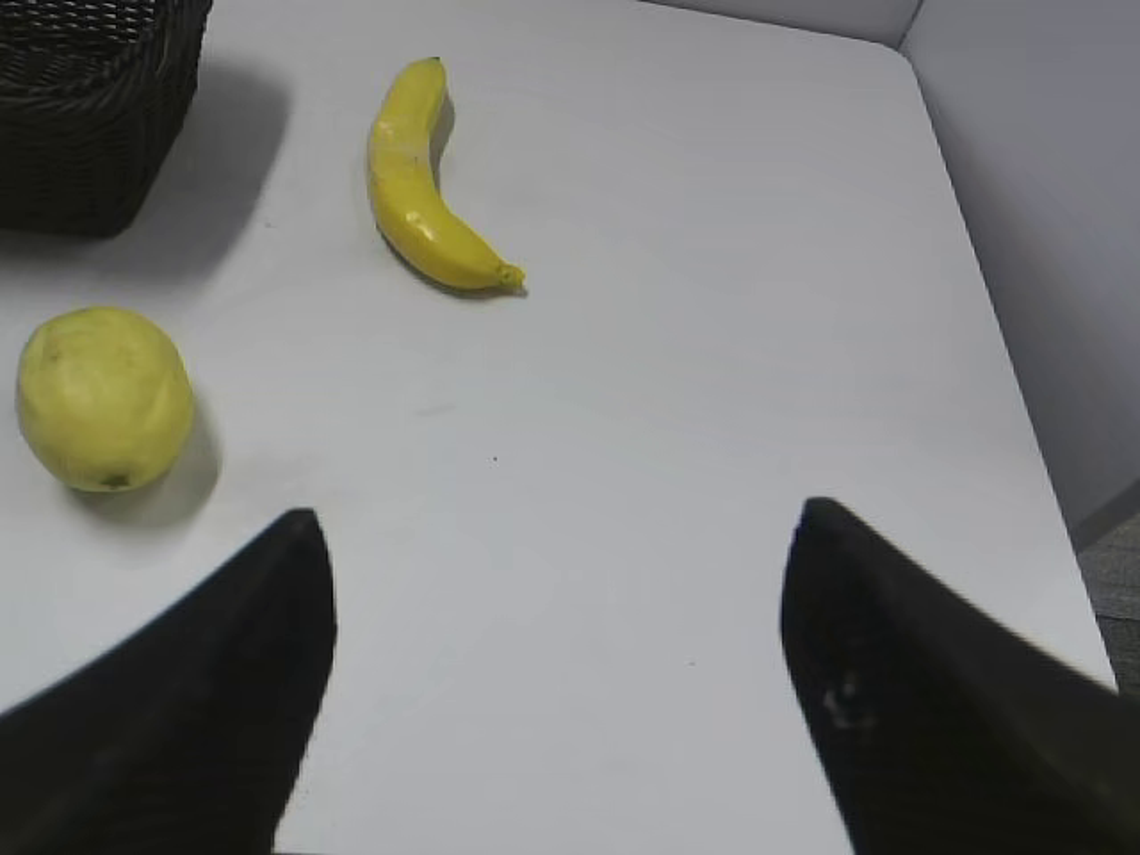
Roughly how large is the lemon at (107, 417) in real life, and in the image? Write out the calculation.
True size ≈ 7.8 cm
Endpoints: (94, 307), (117, 490)
Apparent size = √((117 - 94)² + (490 - 307)²) = 184 px
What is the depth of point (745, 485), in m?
0.411
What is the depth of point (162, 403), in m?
0.344
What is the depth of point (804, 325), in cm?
47.9
